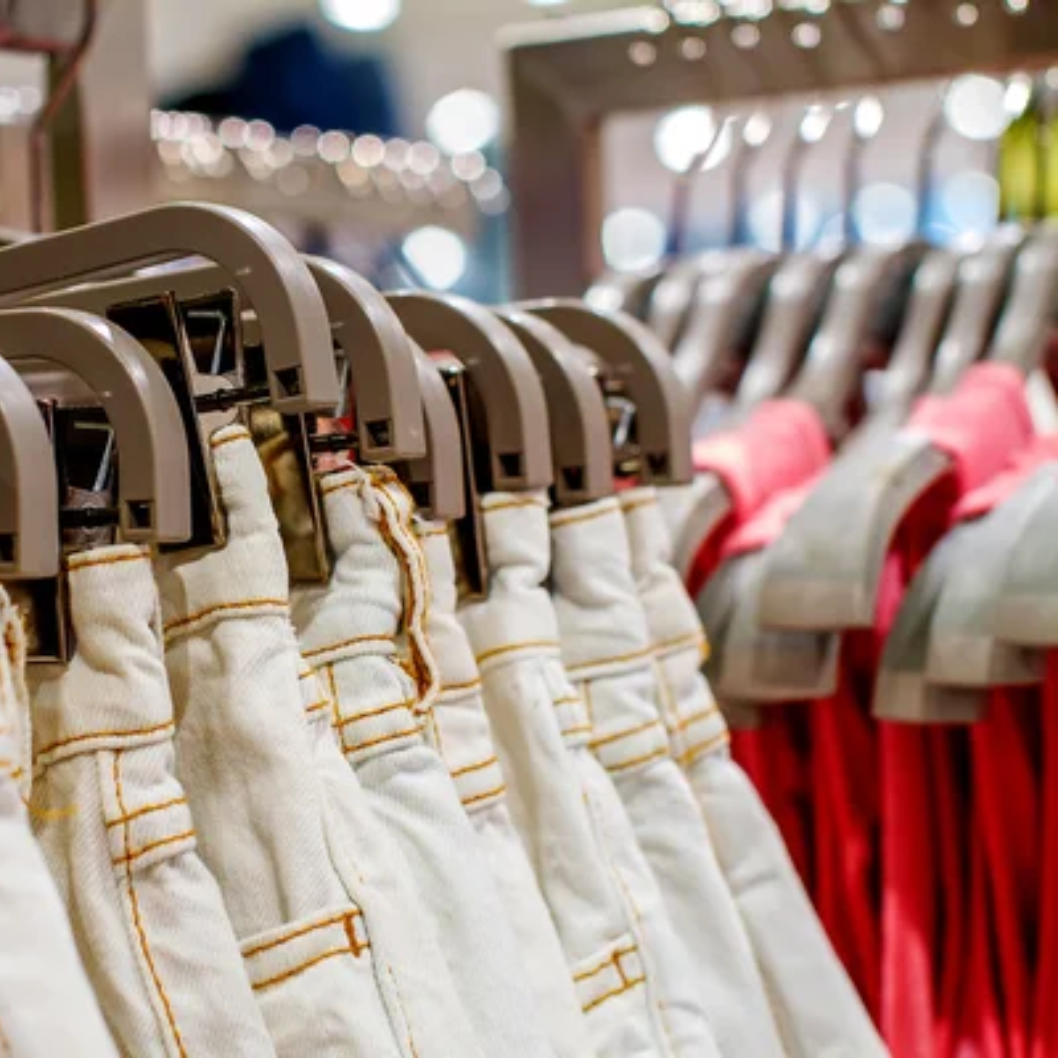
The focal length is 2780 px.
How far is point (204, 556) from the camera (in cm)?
92.9
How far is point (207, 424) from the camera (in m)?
0.962
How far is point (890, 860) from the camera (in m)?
1.282
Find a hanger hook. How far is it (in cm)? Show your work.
Location: (797, 165)
Endpoints: (781, 249), (815, 104)
Apparent size = sqrt((815 - 781)**2 + (249 - 104)**2) = 149 px
Physical size ~ 9.0 cm
Distance = focal length * physical size / apparent size = 2780 * 9.0 / 149 = 167.9 cm
